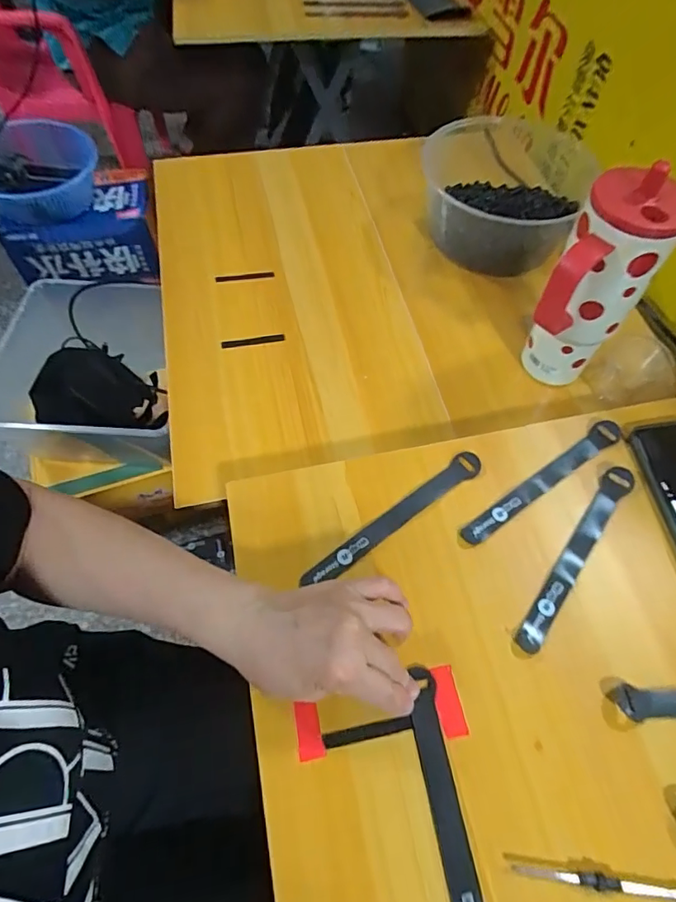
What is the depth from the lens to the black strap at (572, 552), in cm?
43.5
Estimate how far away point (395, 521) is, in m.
0.447
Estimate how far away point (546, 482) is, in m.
0.470
